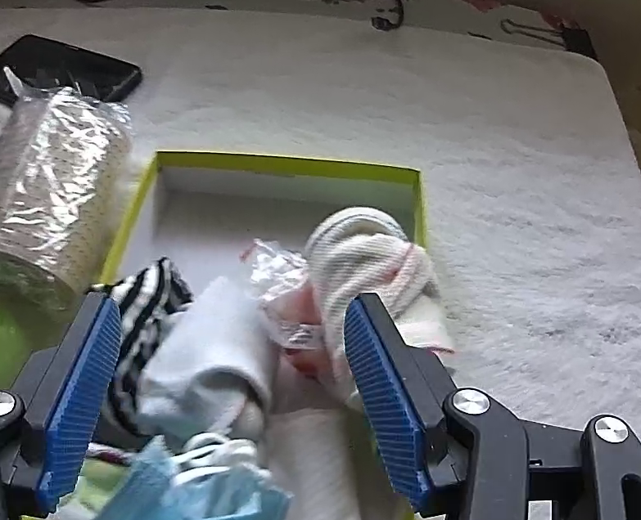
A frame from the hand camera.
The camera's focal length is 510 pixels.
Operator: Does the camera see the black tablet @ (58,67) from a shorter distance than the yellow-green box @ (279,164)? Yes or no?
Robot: No
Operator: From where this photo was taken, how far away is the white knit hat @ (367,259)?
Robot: 19.0 cm
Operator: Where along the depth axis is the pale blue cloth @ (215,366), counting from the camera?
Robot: 17.6 cm
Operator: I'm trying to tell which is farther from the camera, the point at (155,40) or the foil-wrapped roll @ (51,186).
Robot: The point at (155,40)
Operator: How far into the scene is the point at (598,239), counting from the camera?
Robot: 28.1 cm
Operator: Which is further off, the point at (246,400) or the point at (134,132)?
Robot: The point at (134,132)
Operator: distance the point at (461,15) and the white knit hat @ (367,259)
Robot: 32.9 cm
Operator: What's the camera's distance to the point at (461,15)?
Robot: 41.0 cm
